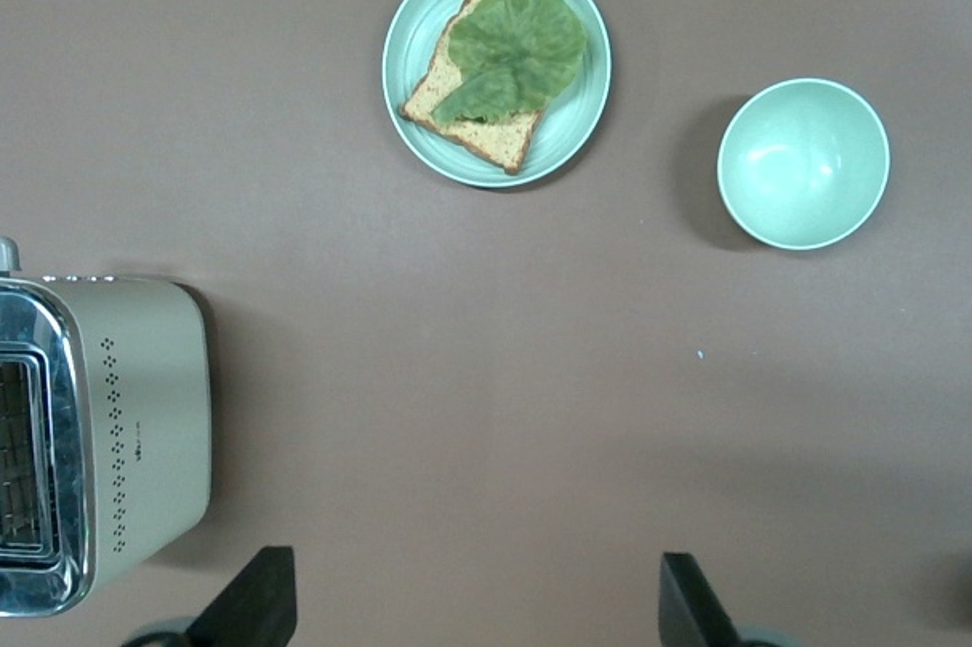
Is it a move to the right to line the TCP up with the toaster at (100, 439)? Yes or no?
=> No
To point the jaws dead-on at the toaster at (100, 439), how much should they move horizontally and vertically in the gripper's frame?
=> Left by 11.7in, down by 1.1in
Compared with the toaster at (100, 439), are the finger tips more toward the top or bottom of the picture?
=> Bottom
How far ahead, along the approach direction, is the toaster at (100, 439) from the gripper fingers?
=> Roughly 11.3in
